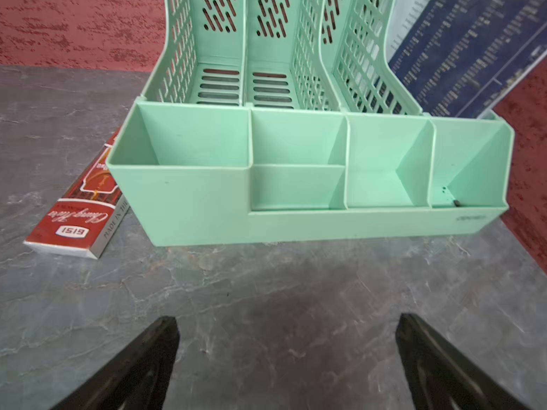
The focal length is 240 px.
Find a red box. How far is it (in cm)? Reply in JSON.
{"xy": [76, 229], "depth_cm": 18.5}
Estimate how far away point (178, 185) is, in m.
0.151
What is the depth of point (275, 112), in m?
0.188
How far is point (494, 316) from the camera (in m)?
0.202
